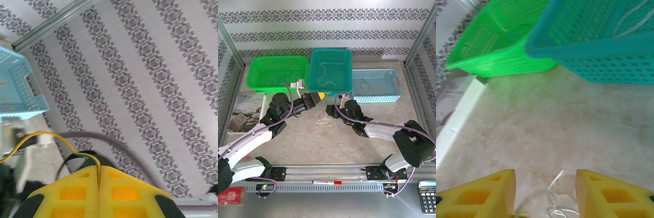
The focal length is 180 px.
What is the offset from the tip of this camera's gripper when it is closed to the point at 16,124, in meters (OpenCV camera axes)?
(-0.095, -0.018, 0.094)

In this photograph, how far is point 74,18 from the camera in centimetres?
74.4

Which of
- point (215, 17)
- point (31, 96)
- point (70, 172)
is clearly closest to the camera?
point (31, 96)

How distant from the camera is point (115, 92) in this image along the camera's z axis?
28.43 inches

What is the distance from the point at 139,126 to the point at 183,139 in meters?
0.17

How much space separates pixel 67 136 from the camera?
76.2cm

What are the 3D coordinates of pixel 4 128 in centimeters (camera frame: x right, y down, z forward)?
(-11.2, 2.1, 18.3)

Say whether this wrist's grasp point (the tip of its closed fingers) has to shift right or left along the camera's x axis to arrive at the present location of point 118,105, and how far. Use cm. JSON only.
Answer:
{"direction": "right", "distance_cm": 4.4}

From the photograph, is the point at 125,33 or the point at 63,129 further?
the point at 63,129

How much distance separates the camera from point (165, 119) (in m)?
0.69

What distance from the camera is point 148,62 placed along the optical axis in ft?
2.29

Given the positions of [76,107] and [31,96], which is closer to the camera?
[31,96]

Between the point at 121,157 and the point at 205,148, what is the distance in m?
0.31

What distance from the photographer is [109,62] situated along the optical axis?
0.72 m

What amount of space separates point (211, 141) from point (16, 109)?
0.68 metres

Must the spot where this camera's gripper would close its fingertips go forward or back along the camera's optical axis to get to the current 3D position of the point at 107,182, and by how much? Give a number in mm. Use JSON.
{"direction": "back", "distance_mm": 20}

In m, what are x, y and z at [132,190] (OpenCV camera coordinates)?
(0.009, 0.033, 0.072)

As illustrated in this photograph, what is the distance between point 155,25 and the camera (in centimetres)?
68.9

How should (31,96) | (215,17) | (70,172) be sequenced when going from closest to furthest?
(31,96) → (215,17) → (70,172)

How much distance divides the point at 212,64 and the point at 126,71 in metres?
0.30

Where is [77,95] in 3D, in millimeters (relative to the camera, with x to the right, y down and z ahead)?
(-134, -56, 750)

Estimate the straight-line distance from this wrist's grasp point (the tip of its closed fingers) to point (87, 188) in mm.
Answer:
25

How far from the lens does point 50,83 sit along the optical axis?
0.77 m

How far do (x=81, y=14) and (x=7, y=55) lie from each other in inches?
14.51

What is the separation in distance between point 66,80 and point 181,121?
1.594ft

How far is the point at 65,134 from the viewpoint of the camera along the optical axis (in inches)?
29.85
